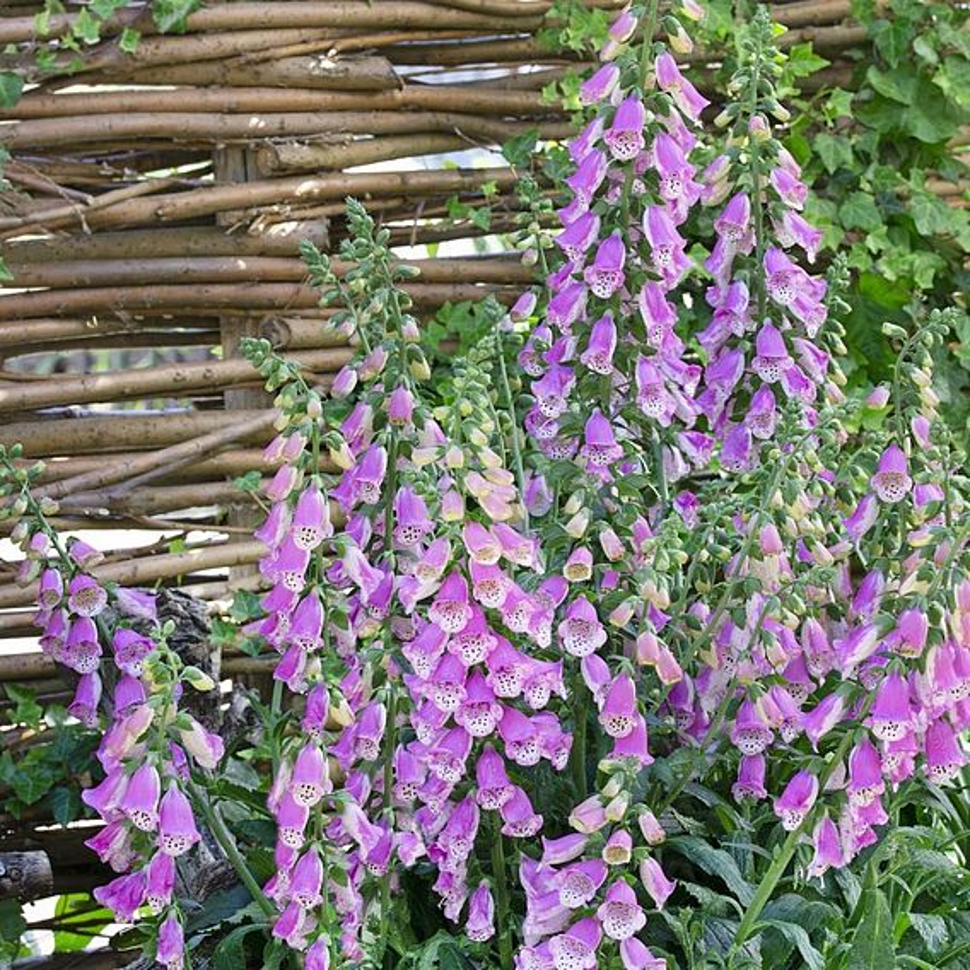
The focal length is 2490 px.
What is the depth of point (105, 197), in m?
2.417
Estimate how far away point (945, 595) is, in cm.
156.3
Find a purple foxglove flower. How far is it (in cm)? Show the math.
Position in the image: (665, 245)
Edge pixels: (653, 205), (677, 282)
Size in the image = √((677 - 653)² + (282 - 205)²) = 81 px
Physical size ≈ 5.5 cm
Distance from the camera = focal length × physical size / size in the image = 2490 × 5.5 / 81 = 169.1 cm
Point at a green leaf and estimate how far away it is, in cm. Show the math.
Position in the image: (714, 864)
Edge pixels: (678, 837), (753, 895)
Size in the image = √((753 - 678)² + (895 - 837)²) = 95 px
Physical size ≈ 6.6 cm
Distance from the camera = focal length × physical size / size in the image = 2490 × 6.6 / 95 = 173.0 cm
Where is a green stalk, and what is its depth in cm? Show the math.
Position in the image: (501, 897)
Edge pixels: (496, 820), (504, 969)
Size in the image = √((504 - 496)² + (969 - 820)²) = 149 px
Physical size ≈ 10.1 cm
Distance from the camera = focal length × physical size / size in the image = 2490 × 10.1 / 149 = 168.8 cm
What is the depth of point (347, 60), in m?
2.507
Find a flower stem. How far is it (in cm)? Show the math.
Position in the image: (229, 847)
Edge pixels: (190, 783), (272, 917)
Size in the image = √((272 - 190)² + (917 - 783)²) = 157 px
Physical size ≈ 10.8 cm
Distance from the camera = focal length × physical size / size in the image = 2490 × 10.8 / 157 = 171.3 cm
